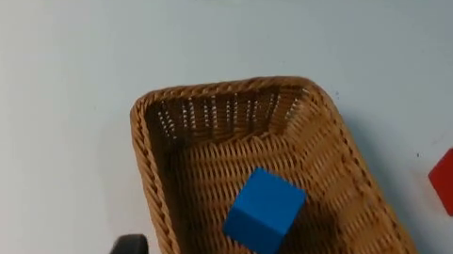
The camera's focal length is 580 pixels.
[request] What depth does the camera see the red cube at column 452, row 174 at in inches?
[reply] It's 22.2 inches away.
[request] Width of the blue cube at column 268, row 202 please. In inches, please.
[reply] Around 1.9 inches across.
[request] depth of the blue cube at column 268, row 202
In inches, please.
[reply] Close to 19.2 inches.
